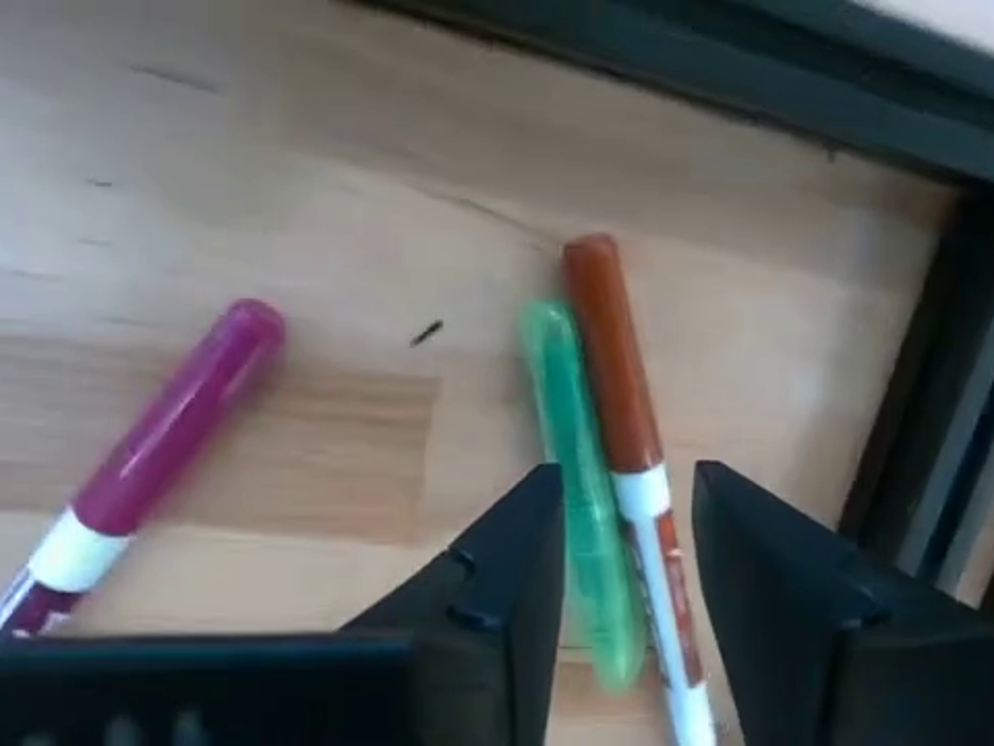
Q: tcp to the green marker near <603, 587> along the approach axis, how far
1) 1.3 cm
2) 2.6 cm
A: 2
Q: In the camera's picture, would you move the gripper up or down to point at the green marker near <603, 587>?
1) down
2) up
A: 1
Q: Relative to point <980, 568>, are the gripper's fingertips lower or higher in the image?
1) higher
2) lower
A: 1
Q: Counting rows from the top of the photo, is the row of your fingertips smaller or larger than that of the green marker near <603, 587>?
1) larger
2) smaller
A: 2
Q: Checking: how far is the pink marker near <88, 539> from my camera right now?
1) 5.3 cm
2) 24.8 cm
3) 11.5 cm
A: 3
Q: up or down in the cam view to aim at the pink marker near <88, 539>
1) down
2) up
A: 1
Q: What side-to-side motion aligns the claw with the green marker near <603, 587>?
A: left 0.3 cm
